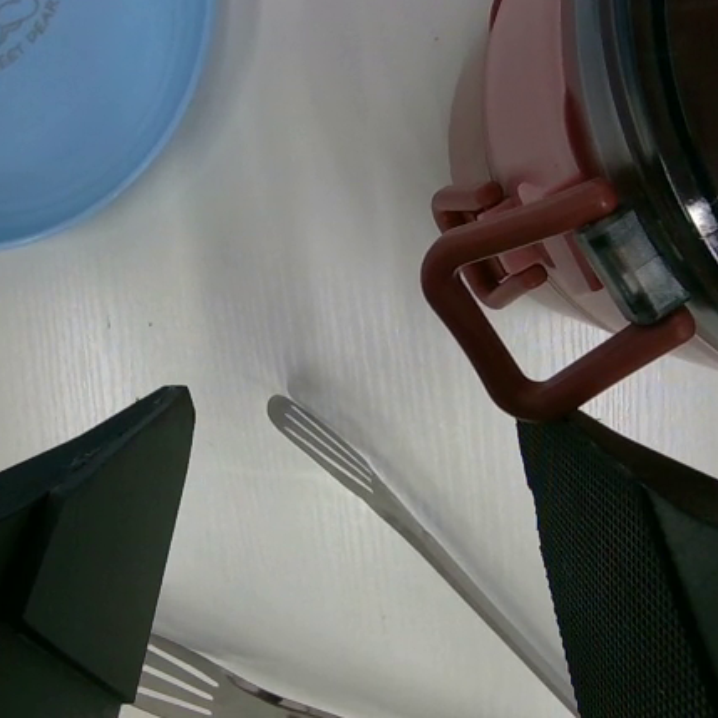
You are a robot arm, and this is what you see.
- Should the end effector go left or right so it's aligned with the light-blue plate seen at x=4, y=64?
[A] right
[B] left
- [B]
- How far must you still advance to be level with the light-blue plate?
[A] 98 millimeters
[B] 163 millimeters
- [B]
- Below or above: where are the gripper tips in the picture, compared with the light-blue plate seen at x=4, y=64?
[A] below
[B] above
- [A]
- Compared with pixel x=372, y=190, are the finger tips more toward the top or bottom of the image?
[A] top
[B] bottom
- [B]
